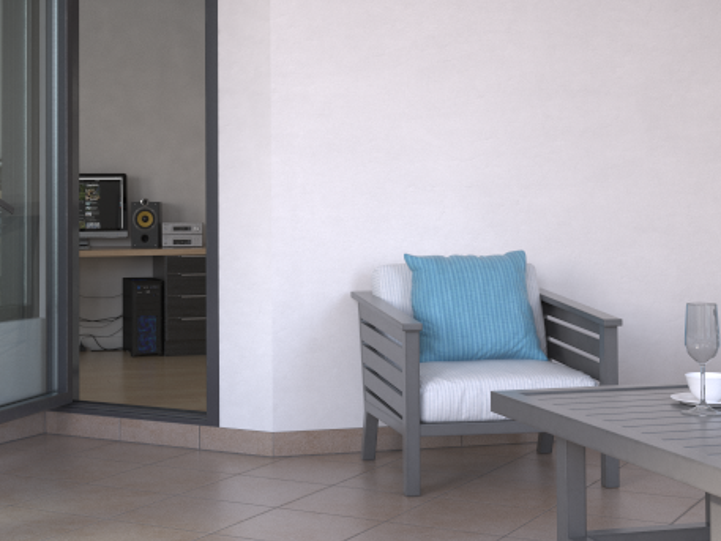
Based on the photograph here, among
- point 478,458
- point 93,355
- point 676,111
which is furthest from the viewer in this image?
point 93,355

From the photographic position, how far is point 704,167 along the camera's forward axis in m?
6.13

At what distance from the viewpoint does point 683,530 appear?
158 inches

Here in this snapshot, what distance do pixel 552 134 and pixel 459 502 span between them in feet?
5.87

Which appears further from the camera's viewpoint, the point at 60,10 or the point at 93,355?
the point at 93,355

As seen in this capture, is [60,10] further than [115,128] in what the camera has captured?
No

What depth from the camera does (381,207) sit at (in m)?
5.68

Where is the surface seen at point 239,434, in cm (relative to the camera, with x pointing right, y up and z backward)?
(-49, -65, -566)

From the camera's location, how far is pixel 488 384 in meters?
4.96

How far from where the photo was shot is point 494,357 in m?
5.32

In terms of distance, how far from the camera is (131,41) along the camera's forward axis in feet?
33.2

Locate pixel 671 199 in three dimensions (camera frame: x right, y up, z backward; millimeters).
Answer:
(1330, 309, -6087)

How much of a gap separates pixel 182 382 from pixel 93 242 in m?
2.07

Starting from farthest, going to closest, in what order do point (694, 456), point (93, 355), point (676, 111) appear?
point (93, 355)
point (676, 111)
point (694, 456)

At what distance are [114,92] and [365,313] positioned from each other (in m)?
5.21

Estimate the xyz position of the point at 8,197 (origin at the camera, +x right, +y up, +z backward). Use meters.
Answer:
(-1.42, 0.29, -5.57)

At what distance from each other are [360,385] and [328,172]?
865 mm

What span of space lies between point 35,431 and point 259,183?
5.01 ft

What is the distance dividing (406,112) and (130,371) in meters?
3.90

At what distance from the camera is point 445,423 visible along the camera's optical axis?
16.2 feet

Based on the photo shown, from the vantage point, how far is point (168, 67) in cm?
1022

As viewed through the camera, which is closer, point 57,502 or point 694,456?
point 694,456

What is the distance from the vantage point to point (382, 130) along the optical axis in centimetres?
567
